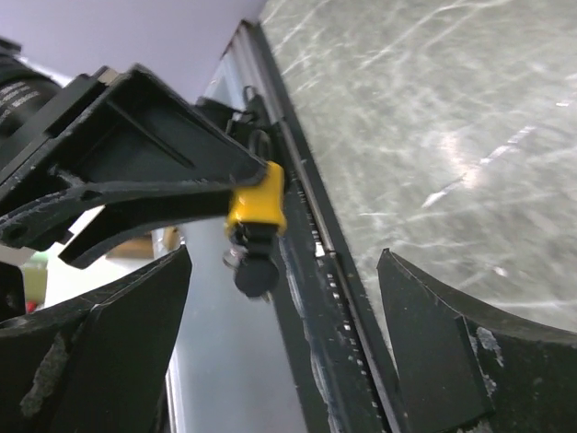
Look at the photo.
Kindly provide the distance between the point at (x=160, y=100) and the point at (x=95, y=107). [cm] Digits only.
3.1

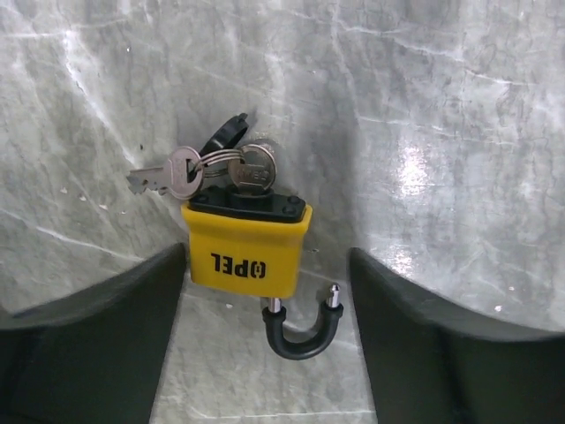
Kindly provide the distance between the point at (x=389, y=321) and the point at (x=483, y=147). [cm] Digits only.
9.0

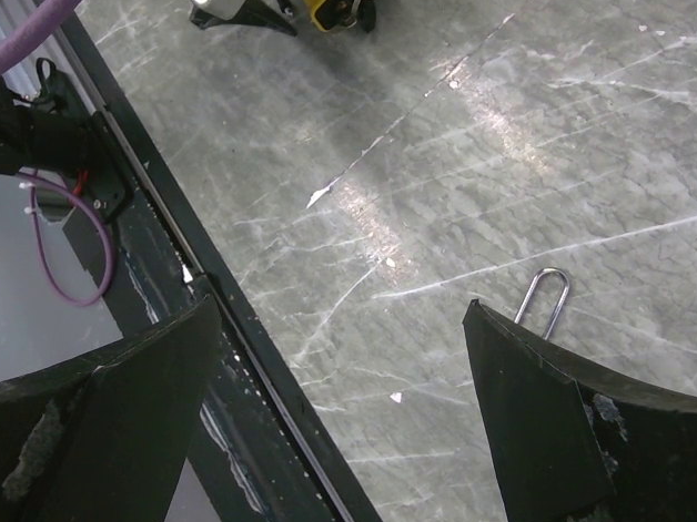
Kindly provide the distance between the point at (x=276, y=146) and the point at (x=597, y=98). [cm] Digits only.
25.3

